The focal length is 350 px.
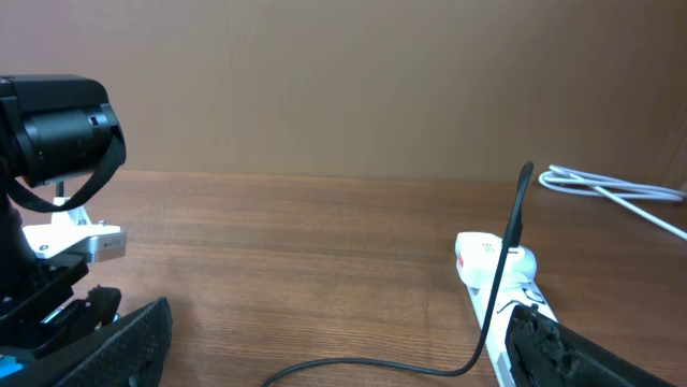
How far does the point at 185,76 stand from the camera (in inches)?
22.99

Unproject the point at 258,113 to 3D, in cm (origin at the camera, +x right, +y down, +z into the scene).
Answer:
(-14.2, -13.7, 60.4)

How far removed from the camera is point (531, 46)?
529 millimetres

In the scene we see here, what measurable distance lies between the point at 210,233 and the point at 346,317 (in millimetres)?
232

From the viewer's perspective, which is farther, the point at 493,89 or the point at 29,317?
the point at 493,89

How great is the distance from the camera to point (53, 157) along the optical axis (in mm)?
222

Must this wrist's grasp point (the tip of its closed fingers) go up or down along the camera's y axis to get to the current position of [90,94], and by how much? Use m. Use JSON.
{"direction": "up", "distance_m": 0.104}

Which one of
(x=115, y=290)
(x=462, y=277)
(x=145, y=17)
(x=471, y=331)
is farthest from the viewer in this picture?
(x=145, y=17)

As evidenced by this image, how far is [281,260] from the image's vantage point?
419 mm

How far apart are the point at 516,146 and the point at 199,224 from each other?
0.532 meters

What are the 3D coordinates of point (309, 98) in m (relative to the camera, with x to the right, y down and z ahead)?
(-0.051, -0.159, 0.587)

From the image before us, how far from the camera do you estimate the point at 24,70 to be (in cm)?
59.8

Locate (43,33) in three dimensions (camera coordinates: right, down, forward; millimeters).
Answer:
(-488, -261, 568)

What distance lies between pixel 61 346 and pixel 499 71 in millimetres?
613

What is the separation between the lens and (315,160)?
0.637 meters

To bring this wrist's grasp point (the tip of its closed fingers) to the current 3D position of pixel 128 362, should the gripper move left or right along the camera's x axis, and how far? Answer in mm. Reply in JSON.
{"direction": "left", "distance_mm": 47}

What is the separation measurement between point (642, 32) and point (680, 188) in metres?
0.286

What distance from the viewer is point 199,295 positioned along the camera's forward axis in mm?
364

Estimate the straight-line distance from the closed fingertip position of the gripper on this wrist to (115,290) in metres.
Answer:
0.245

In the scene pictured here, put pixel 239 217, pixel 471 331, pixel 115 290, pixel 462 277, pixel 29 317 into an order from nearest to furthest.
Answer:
pixel 29 317, pixel 115 290, pixel 471 331, pixel 462 277, pixel 239 217

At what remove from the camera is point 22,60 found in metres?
0.591

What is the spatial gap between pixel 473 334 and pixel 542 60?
0.443 m

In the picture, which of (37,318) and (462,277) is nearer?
(37,318)

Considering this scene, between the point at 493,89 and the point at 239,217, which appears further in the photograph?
the point at 493,89

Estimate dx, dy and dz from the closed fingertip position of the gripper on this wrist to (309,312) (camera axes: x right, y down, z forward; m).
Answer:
(-0.030, 0.084, 0.250)

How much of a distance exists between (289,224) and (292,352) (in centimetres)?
21.5

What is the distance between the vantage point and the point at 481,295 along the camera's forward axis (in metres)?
0.333
